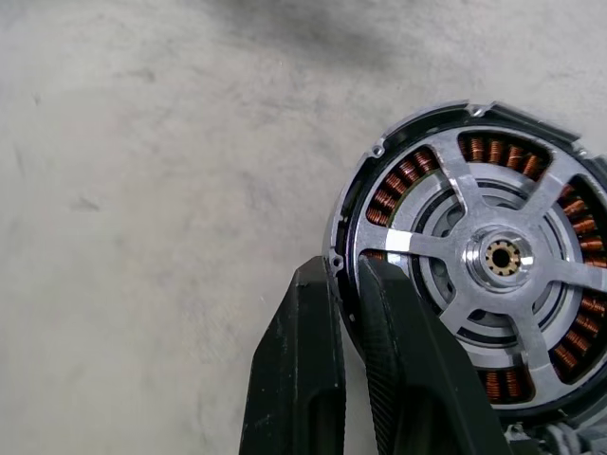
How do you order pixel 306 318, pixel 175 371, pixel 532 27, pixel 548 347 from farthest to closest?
1. pixel 532 27
2. pixel 175 371
3. pixel 548 347
4. pixel 306 318

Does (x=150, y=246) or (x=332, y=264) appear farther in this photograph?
(x=150, y=246)

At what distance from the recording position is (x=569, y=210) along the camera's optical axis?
101 millimetres

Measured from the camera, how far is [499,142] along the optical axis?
10.3 cm

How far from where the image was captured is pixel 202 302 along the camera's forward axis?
138mm

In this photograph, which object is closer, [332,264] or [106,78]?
[332,264]

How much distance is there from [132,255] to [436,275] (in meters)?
0.110

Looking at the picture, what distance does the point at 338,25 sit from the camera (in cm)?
18.3

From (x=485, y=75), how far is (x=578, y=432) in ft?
0.511

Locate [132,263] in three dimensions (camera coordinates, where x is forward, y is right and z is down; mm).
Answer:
(141, -63, 13)

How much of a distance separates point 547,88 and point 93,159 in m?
0.212

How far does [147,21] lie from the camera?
179 mm

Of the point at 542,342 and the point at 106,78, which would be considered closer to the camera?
the point at 542,342

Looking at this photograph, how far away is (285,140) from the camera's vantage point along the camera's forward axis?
0.162m

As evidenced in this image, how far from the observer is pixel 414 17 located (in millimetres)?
188

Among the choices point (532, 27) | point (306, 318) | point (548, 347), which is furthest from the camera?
point (532, 27)

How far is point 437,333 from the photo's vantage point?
0.067 metres

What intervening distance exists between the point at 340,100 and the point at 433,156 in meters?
0.079

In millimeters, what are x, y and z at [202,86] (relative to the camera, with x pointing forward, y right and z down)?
(169, -44, -65)

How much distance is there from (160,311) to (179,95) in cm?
9.6

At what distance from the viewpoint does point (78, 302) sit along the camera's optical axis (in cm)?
13.5

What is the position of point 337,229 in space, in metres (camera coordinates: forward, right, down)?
(0.101, 0.010, 0.000)

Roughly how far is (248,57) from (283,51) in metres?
0.017
